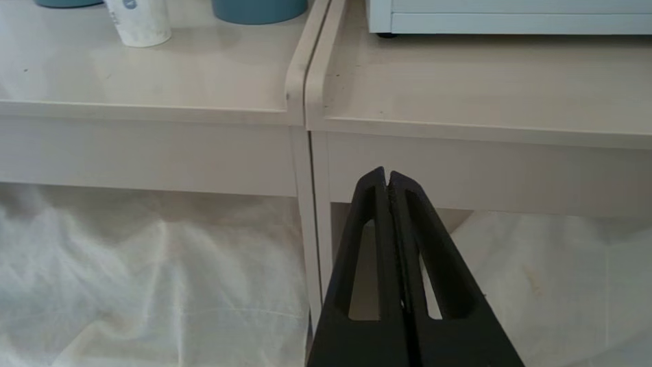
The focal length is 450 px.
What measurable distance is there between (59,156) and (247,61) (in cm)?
20.5

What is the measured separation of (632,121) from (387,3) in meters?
0.246

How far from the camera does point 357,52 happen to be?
465 millimetres

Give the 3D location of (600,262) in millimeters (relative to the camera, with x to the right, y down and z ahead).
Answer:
(373, 107, 587)

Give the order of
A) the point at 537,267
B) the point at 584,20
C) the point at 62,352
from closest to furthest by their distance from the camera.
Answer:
the point at 584,20
the point at 537,267
the point at 62,352

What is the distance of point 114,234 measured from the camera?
0.696 meters

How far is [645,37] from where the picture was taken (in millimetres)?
478

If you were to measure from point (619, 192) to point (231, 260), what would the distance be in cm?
51.7

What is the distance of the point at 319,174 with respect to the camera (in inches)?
16.90

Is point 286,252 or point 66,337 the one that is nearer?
point 286,252

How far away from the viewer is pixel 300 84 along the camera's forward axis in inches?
14.53

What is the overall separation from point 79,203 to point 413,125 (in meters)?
0.575

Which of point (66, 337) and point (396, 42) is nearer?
point (396, 42)

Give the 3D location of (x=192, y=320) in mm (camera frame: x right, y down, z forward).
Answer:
(-210, 216, 708)

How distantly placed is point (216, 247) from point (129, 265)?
142 millimetres

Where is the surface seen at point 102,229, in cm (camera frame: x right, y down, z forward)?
(-34.1, 7.1, 70.0)

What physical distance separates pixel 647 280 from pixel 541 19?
15.53 inches

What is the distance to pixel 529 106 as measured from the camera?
1.255 feet

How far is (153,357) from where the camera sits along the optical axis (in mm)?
733

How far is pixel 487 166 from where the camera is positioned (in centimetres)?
38.9

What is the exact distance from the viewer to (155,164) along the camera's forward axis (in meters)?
0.442

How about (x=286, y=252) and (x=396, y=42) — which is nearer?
(x=396, y=42)

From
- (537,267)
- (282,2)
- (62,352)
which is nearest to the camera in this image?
(282,2)
